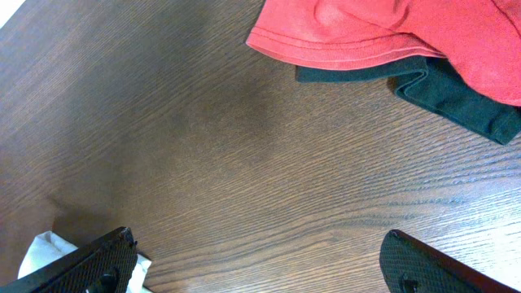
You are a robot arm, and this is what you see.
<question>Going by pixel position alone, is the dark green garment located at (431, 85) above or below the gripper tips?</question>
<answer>above</answer>
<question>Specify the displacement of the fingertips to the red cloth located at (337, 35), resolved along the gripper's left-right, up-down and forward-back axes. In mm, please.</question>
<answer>right by 62 mm, up by 64 mm, forward by 155 mm</answer>
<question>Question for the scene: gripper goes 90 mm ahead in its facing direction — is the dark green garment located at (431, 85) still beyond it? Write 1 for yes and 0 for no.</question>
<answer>1</answer>
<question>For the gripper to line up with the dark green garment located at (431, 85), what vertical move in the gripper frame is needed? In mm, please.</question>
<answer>up by 32 mm</answer>
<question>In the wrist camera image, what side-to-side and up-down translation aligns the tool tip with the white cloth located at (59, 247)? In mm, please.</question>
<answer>left by 265 mm, down by 196 mm</answer>
